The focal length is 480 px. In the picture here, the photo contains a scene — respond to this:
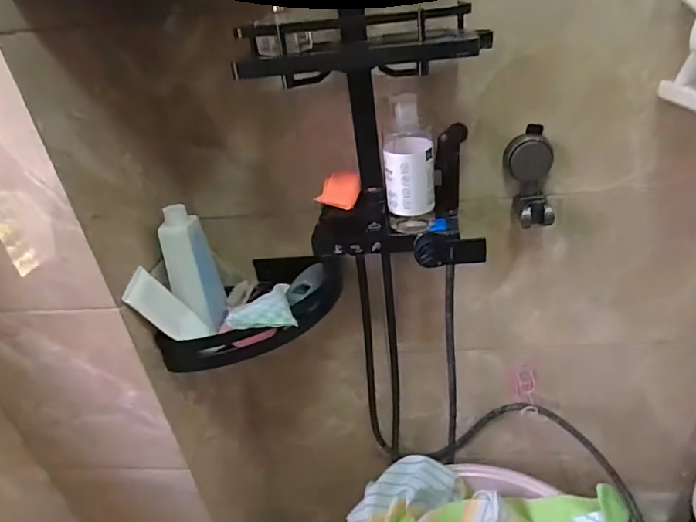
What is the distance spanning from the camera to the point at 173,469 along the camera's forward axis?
76.6 centimetres

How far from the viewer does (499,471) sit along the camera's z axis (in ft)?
3.165

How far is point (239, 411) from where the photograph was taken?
3.171 feet

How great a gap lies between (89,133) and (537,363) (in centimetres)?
81.4

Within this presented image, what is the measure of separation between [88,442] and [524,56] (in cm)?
86.9

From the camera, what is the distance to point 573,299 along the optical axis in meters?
0.800

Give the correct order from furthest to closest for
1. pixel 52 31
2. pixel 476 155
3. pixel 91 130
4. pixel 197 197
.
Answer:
pixel 197 197, pixel 476 155, pixel 91 130, pixel 52 31

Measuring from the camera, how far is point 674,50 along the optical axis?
61.2 centimetres

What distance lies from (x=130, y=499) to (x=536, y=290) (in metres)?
0.769

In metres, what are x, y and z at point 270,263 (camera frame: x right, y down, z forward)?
(-0.140, 0.005, 0.882)

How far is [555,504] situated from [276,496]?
599mm

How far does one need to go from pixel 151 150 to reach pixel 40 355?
0.319m

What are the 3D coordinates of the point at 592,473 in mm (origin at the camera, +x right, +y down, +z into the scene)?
(536, 465, 1027)

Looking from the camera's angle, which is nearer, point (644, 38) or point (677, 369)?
point (644, 38)

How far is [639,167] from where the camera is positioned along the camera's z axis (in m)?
0.680

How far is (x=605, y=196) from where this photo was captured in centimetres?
69.6

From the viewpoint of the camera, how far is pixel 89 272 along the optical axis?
577 mm

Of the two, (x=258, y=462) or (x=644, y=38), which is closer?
(x=644, y=38)

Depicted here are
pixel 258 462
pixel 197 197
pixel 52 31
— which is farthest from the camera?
pixel 258 462

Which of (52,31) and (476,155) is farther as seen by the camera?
(476,155)

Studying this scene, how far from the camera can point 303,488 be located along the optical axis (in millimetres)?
1148

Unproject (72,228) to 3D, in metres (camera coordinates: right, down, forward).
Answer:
(-0.305, -0.036, 0.548)

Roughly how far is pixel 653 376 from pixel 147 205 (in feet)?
3.193
